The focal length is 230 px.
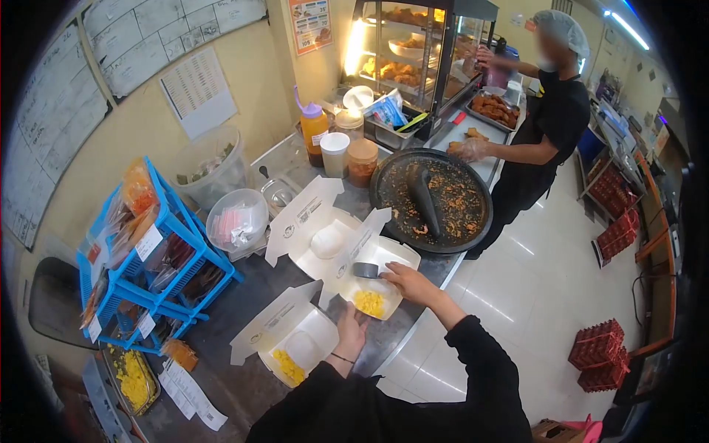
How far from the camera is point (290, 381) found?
0.43m

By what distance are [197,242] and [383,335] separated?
0.47 metres

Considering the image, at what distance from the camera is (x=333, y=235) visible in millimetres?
620

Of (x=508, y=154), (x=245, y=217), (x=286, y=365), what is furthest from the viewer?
(x=508, y=154)

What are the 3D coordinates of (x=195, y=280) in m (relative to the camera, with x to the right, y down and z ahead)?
(-0.428, 0.169, 0.510)

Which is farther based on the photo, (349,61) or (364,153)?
(349,61)

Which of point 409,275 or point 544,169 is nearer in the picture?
point 409,275

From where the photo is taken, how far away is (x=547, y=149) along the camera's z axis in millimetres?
535

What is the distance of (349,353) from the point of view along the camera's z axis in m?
0.38

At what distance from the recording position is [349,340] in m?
0.39

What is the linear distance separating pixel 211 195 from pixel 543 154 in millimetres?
1100

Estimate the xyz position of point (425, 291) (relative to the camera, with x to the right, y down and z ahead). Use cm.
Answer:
(14.9, 14.0, 41.6)

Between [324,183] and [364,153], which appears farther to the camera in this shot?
[364,153]

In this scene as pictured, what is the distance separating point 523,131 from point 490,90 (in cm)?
65.9

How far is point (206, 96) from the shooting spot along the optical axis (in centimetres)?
56.1

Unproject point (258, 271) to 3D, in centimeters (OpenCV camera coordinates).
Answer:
(-24.9, 14.1, 58.2)

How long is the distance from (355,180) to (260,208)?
12.20 inches

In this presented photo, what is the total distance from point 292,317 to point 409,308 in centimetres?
28.7

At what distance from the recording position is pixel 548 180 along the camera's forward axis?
2.250ft

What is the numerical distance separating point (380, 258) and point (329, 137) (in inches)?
15.17

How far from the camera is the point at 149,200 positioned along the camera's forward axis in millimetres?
348

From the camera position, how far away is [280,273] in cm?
59.2

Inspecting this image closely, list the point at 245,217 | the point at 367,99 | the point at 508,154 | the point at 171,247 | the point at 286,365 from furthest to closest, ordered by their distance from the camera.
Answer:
1. the point at 367,99
2. the point at 508,154
3. the point at 245,217
4. the point at 286,365
5. the point at 171,247
